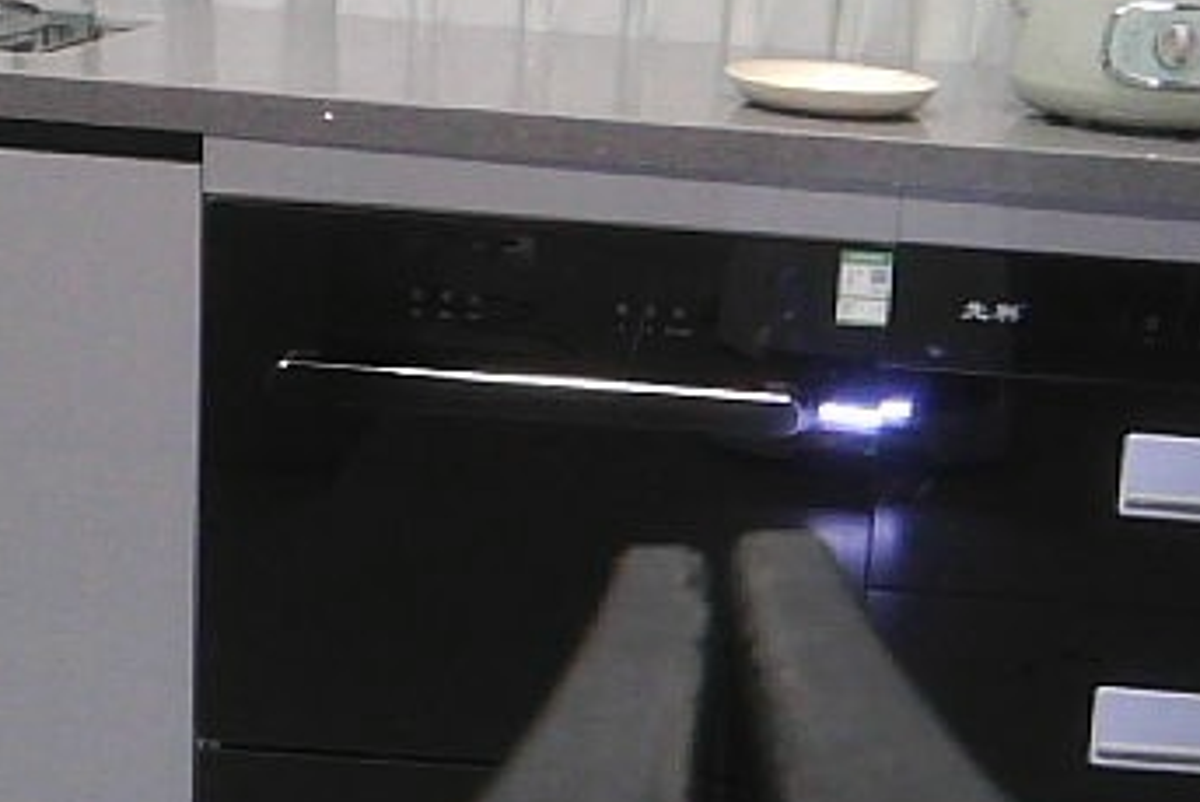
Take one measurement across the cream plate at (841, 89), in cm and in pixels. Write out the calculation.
True size ≈ 17.3 cm
Opposite edges: (731, 79), (930, 97)
Apparent size = √((930 - 731)² + (97 - 79)²) = 200 px
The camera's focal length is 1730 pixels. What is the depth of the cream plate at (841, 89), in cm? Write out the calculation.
Distance = focal length × true size / apparent size = 1730 × 17.3 / 200 = 149.6 cm
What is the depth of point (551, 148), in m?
1.42
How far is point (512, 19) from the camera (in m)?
2.03
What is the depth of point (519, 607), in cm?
149.3
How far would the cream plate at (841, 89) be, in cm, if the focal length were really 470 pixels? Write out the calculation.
Distance = focal length × true size / apparent size = 470 × 17.3 / 200 = 40.7 cm
